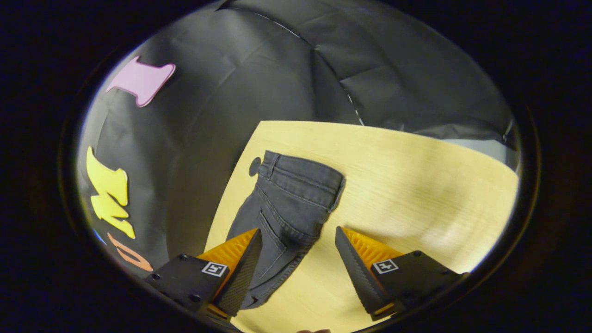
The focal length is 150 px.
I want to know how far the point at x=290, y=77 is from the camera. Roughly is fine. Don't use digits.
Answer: forty-five centimetres
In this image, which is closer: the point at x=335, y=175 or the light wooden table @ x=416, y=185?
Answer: the light wooden table @ x=416, y=185
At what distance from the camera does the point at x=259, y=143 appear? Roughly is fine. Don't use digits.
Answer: thirty-nine centimetres
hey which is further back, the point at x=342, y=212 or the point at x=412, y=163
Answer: the point at x=342, y=212
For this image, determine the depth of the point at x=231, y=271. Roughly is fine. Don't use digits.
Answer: seven centimetres
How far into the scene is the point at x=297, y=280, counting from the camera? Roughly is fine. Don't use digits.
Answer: fifteen centimetres
